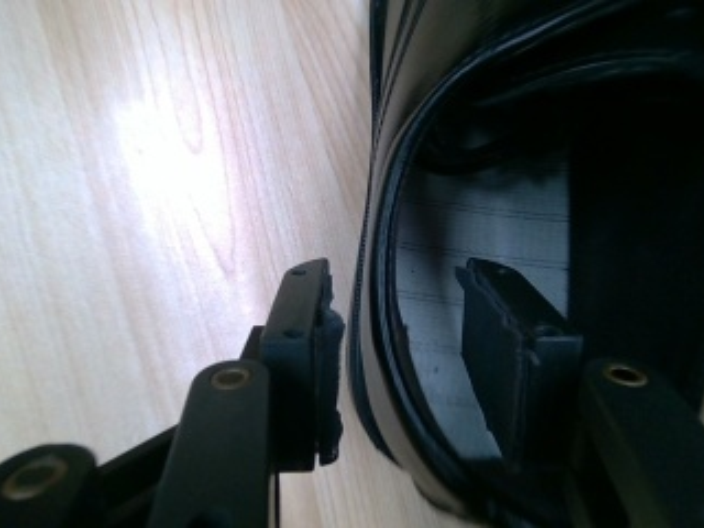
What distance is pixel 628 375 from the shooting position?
69 millimetres

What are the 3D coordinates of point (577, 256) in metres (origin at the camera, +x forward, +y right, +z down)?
(0.170, 0.081, -0.003)

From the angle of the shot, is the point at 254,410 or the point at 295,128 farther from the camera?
the point at 295,128

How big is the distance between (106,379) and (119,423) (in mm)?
17

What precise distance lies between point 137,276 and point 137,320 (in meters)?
0.02

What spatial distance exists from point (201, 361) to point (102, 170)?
0.266ft

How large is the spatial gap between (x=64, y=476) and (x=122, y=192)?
14.6 cm

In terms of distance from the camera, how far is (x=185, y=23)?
0.593 ft

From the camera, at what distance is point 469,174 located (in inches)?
6.94

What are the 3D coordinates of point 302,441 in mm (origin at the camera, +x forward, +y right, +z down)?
(76, -8, 28)

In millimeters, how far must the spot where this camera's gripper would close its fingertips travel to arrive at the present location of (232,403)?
56

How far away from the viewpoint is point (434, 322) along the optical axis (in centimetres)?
17.4

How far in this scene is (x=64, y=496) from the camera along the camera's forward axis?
51mm

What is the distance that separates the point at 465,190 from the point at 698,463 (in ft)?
0.44

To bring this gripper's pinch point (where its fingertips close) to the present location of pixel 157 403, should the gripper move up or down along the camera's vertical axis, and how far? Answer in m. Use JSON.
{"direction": "down", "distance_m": 0.044}

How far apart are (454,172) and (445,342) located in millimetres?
62

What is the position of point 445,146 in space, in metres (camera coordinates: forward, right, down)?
(0.174, 0.034, -0.043)

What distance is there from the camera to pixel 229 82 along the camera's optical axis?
0.592ft

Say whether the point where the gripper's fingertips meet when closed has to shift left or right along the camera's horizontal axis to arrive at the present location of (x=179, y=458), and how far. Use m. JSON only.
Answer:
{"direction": "left", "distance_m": 0.030}

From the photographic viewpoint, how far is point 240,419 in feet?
0.20

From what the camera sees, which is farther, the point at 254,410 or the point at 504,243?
the point at 504,243

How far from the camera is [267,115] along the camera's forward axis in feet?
0.59

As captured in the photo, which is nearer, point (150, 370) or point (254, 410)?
point (254, 410)

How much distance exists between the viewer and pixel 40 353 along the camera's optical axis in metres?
0.18

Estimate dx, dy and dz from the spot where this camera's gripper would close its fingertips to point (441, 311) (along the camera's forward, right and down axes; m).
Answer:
(0.062, 0.022, 0.009)
